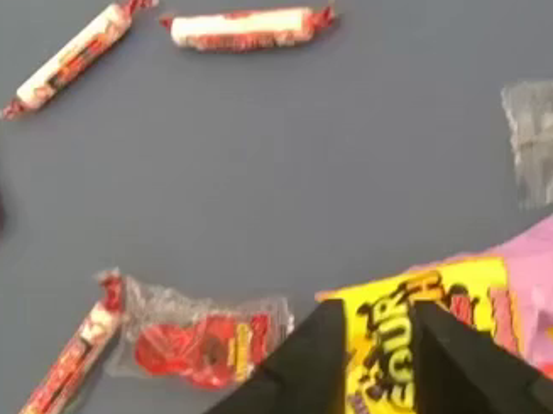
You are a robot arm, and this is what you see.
1. Estimate the straight-line distance from the gripper tips to the candy at (477, 286).
1) 10.6 centimetres
2) 5.2 centimetres
3) 44.1 centimetres
4) 21.6 centimetres
2
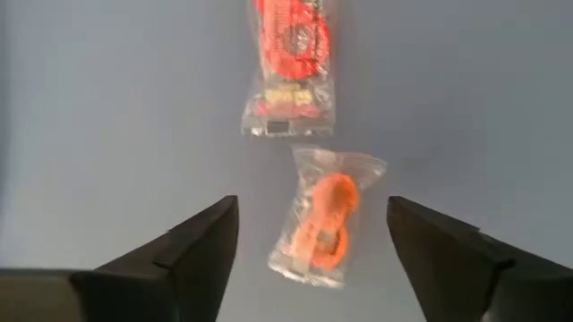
2. Estimate the straight-line distance from the gripper tips to the red packet at (288, 54).
1) 2.0 centimetres
2) 3.4 centimetres
3) 10.4 centimetres
4) 6.0 centimetres
4
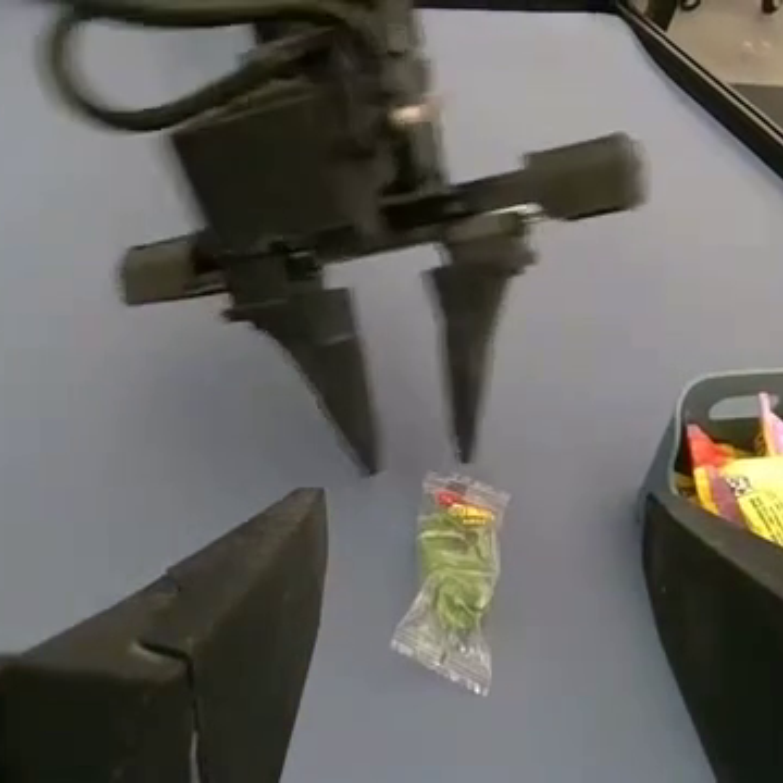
3. Estimate the straight-line distance from the gripper tips to the teal container at (771, 568).
1) 9.0 centimetres
2) 4.1 centimetres
2
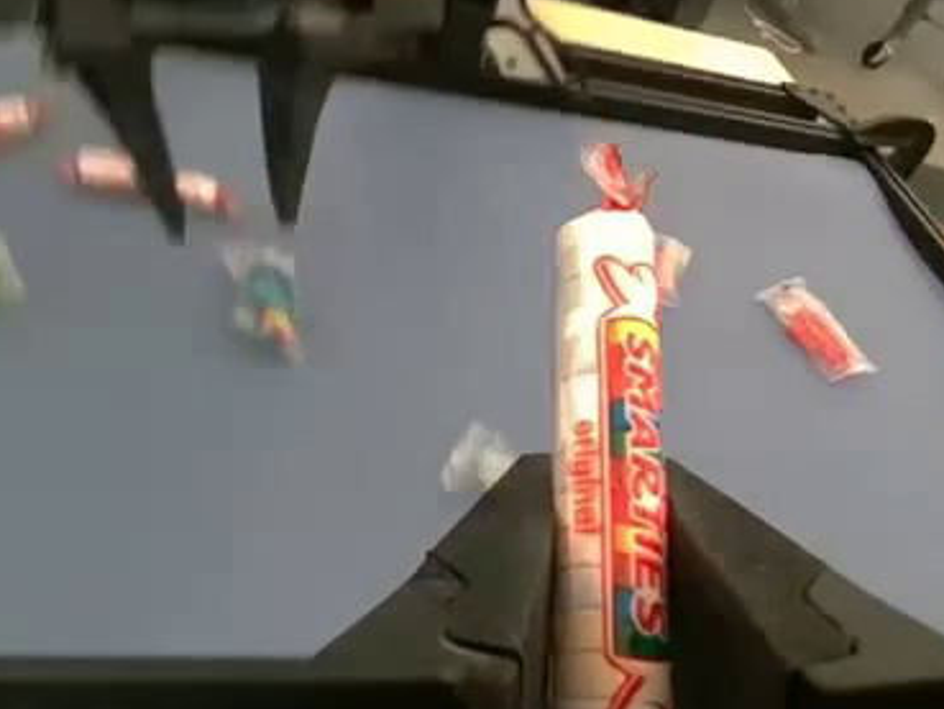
4. Estimate the straight-line distance from the gripper tips to the slim pink-white cylindrical candy roll at (612, 431). Answer in centimeters.
2.3 centimetres
